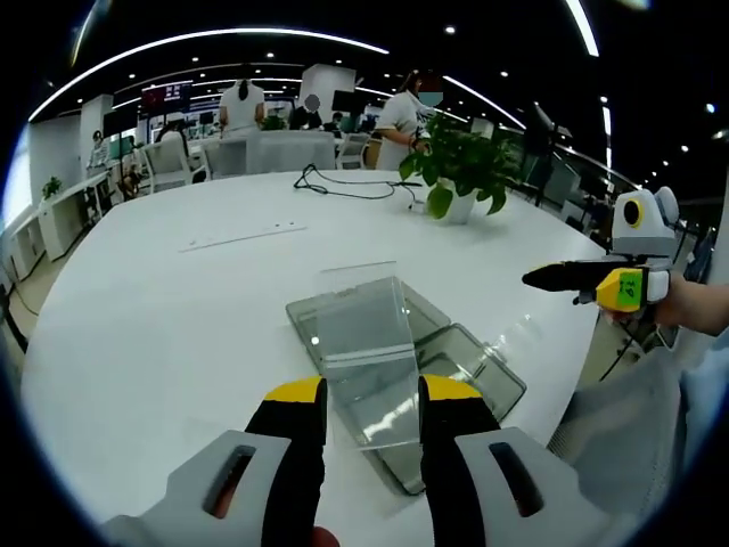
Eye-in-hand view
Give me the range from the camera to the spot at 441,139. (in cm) 58.8 centimetres
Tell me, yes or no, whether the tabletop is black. No, the tabletop is white.
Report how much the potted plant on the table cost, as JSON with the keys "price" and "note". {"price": null, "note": "The photo doesn't show what the plant cost, so I can't tell."}
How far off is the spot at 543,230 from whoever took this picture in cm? 90.3 centimetres
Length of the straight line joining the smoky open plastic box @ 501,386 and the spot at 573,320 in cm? 32.5 centimetres
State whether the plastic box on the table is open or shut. Open
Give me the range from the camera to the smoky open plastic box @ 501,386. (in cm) 21.0 centimetres
